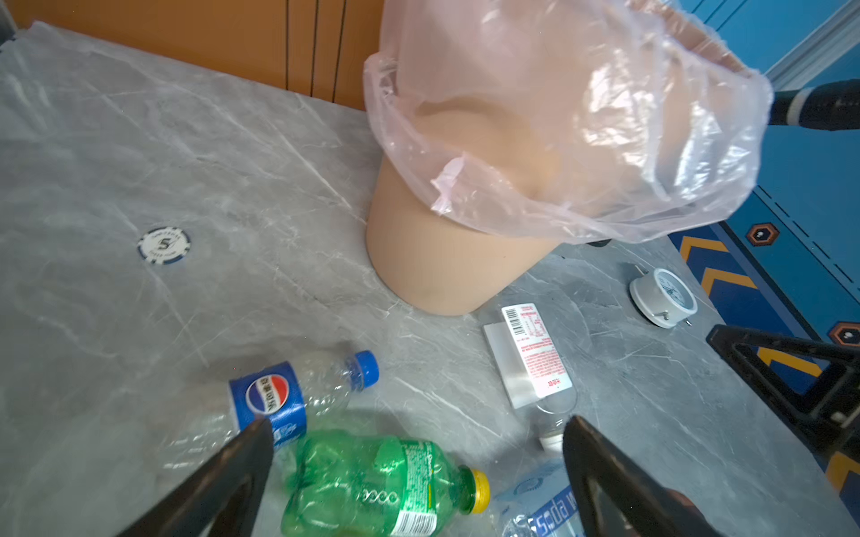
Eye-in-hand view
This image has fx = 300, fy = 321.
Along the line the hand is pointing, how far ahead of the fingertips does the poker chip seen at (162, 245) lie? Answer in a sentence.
The approach depth from the fingertips to the poker chip seen at (162, 245) is about 20.9 centimeters.
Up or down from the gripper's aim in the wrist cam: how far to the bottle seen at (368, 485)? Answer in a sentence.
In the gripper frame, the bottle seen at (368, 485)'s up/down displacement from the approach line is 12.4 centimeters down.
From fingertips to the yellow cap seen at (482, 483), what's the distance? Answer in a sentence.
The separation between the fingertips and the yellow cap seen at (482, 483) measures 20.6 centimeters.
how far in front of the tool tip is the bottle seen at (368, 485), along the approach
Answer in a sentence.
The forward offset of the bottle seen at (368, 485) from the gripper's fingertips along the approach axis is 5.6 centimeters.
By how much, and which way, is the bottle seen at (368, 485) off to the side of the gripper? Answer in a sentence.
The sideways correction needed to align the end effector with the bottle seen at (368, 485) is 3.2 centimeters to the left.
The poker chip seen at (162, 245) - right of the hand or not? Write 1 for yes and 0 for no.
0
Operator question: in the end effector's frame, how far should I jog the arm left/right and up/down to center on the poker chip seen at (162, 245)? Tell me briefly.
Go 24.4 centimeters to the left and 2.8 centimeters down.
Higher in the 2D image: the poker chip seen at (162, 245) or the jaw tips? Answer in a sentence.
The poker chip seen at (162, 245) is higher in the 2D image.
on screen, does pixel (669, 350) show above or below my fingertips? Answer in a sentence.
In the photo, pixel (669, 350) is above the fingertips.
